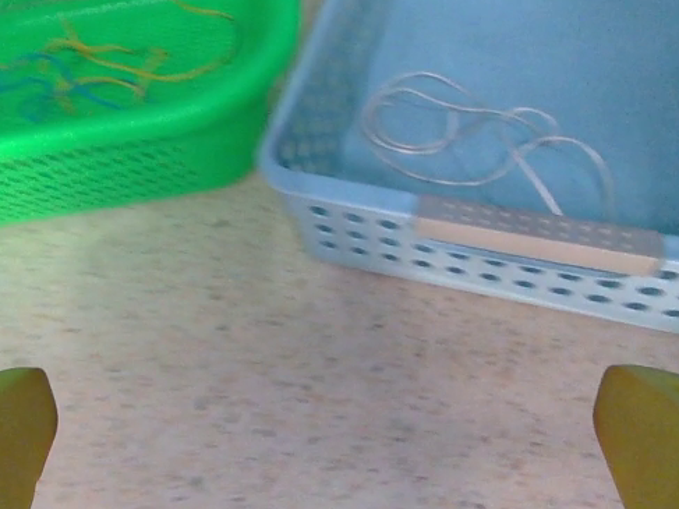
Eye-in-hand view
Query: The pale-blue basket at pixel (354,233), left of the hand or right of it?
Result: right
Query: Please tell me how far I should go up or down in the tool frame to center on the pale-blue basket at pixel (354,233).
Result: down 1.9 inches
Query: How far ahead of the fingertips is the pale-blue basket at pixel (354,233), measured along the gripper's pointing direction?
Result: 5.5 inches
